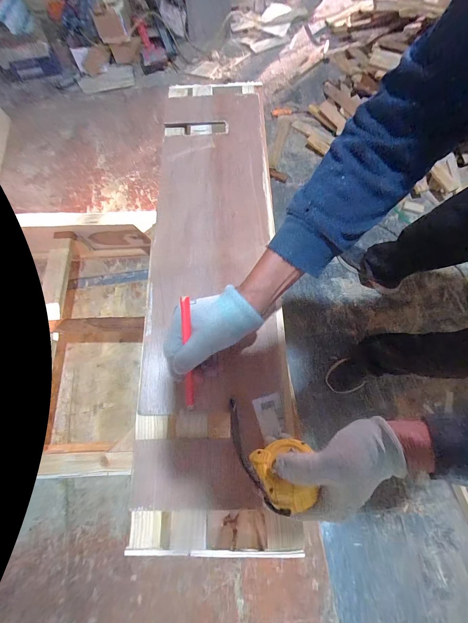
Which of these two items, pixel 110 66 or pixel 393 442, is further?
pixel 110 66

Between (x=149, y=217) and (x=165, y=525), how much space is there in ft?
2.919

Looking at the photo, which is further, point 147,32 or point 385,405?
point 147,32

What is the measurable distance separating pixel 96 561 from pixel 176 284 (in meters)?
0.994

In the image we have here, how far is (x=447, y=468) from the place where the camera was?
238 millimetres

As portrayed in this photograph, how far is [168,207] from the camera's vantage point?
1.466 ft

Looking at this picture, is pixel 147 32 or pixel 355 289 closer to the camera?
pixel 355 289

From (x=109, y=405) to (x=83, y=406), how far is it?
0.319ft

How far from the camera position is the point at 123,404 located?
97.3cm

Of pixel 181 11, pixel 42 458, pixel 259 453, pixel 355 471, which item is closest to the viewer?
pixel 355 471

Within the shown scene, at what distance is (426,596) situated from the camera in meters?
0.780

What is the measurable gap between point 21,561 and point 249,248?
1197 millimetres

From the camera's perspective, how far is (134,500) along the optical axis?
0.322 meters

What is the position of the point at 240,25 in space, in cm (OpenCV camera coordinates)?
(5.1, -221.9, 201.7)

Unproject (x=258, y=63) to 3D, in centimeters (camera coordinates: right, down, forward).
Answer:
(18.7, -191.5, 200.4)

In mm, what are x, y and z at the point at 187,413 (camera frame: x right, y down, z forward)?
(-63, 139, 354)

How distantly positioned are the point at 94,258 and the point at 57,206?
0.411 metres

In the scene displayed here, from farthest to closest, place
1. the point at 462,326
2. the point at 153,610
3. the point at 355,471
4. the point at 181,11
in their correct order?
the point at 181,11, the point at 462,326, the point at 153,610, the point at 355,471

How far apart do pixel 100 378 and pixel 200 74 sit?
2141mm

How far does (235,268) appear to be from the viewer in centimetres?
41.9

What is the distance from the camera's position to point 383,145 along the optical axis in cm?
23.7

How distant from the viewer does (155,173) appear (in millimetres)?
1369

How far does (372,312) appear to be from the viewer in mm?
1091
